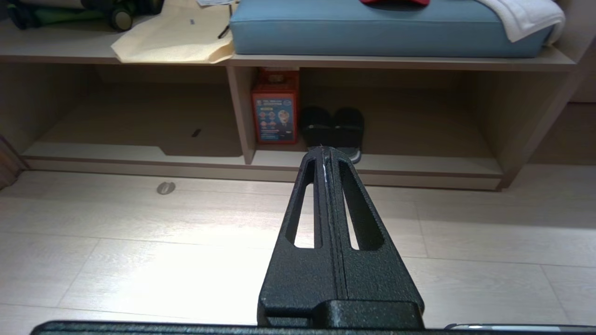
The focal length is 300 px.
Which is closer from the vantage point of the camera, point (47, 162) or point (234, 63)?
point (234, 63)

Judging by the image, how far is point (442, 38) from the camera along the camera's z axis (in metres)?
0.69

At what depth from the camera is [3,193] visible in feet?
3.30

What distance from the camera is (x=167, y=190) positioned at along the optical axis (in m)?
1.00

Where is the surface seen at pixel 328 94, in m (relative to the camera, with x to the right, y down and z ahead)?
(0.130, -0.326, 1.262)

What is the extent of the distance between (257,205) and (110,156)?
54.4 centimetres

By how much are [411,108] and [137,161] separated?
3.349 feet

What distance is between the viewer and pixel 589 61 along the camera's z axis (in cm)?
66.4

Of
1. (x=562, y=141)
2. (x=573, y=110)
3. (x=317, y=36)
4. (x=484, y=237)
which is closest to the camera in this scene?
(x=317, y=36)

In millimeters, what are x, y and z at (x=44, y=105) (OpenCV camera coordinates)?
(-943, -249, 1106)

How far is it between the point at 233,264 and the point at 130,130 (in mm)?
682

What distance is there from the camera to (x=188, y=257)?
830mm

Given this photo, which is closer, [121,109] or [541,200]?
[541,200]

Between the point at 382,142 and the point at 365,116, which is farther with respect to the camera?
the point at 365,116

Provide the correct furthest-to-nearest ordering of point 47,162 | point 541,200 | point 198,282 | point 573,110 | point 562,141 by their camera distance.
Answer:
point 573,110
point 562,141
point 47,162
point 541,200
point 198,282

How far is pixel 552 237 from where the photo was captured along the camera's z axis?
0.85 meters

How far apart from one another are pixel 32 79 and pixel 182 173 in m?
0.64

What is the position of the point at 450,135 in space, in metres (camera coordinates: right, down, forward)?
(0.542, -0.129, 1.054)

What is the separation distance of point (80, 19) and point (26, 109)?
0.40m

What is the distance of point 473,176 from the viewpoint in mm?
927

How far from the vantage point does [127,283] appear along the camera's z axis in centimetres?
77.9

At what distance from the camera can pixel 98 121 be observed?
1.16 m

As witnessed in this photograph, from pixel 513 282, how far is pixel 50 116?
1.62 metres
